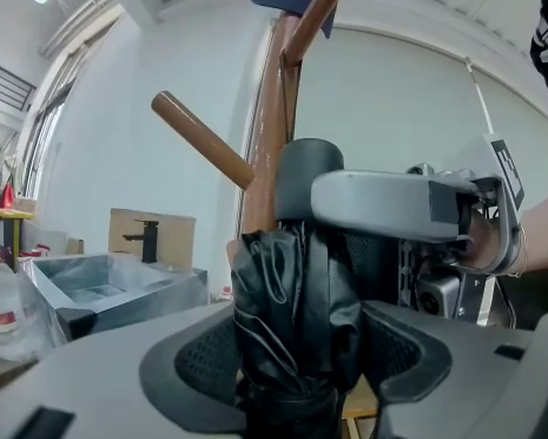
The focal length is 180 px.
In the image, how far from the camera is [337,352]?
3.25 inches

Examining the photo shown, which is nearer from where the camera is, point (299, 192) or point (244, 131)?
point (299, 192)

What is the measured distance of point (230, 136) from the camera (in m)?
0.81

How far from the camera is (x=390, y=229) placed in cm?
7.3

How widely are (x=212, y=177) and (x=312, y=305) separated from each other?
80.1 centimetres

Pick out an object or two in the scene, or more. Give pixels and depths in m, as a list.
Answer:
- umbrella (294, 272): 0.092 m

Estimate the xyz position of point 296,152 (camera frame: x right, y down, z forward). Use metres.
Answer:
(0.013, -0.042, 0.106)

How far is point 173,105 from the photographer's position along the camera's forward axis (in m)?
0.10

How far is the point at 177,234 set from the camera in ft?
2.46

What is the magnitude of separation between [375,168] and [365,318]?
101.4cm

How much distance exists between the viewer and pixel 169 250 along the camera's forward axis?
737 millimetres

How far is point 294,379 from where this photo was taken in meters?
0.09

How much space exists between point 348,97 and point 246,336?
1.32 meters

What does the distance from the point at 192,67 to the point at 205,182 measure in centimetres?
83.2

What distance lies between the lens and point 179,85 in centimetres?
89.9

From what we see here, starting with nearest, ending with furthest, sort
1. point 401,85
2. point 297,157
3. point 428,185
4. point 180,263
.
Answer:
point 428,185
point 297,157
point 180,263
point 401,85

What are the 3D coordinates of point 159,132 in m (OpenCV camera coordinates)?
(-0.656, -0.479, 0.880)

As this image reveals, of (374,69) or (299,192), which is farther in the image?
(374,69)
